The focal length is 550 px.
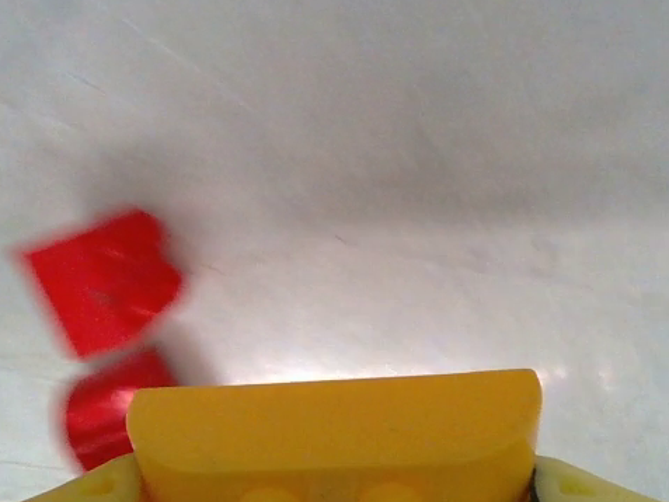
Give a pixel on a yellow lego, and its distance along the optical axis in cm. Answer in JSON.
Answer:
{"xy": [335, 453], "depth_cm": 7.3}

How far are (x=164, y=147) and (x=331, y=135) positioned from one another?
0.046 metres

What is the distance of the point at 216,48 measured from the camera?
144mm

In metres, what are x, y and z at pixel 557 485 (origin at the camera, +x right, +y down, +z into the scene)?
(0.032, 0.034, 0.078)

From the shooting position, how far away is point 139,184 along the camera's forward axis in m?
0.156

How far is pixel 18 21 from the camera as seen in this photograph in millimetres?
149

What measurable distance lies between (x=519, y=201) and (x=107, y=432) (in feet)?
0.438

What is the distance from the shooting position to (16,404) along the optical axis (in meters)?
0.183

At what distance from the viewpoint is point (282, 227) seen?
154 millimetres

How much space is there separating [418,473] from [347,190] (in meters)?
0.090

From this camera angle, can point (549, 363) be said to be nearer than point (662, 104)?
No

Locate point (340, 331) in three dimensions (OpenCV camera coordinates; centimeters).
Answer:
(0.2, 2.4, 15.9)

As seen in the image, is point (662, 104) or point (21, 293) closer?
point (662, 104)

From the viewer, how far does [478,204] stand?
0.475 feet

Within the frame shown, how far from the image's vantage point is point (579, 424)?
6.16 inches

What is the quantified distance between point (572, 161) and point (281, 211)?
76 millimetres

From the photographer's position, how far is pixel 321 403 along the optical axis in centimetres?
8.0
